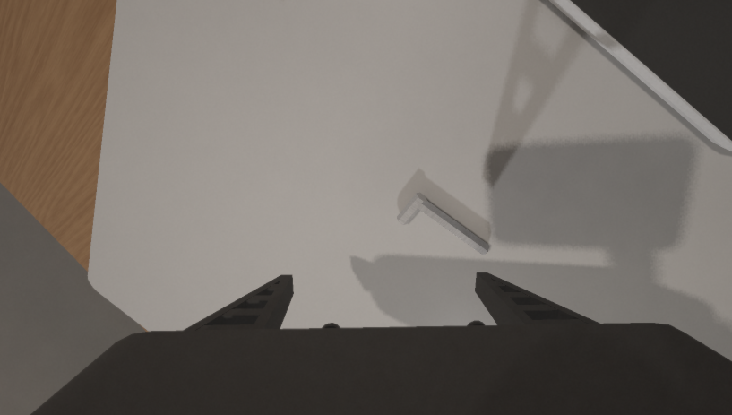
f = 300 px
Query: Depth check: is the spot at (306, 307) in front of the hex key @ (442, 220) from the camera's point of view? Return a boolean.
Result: False
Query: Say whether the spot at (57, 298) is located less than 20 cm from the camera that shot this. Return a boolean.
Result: False
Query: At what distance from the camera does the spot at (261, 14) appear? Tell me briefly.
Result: 12.3 cm from the camera.
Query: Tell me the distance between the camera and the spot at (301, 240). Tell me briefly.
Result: Somewhere near 17.5 cm.
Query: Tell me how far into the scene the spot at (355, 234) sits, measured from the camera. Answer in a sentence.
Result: The camera is 16.0 cm from the spot at (355, 234).
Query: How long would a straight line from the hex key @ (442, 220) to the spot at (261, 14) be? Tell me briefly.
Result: Roughly 11.4 cm.
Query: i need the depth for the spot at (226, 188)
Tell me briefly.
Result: 17.6 cm or so.
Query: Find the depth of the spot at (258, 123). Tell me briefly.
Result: Somewhere near 14.8 cm.
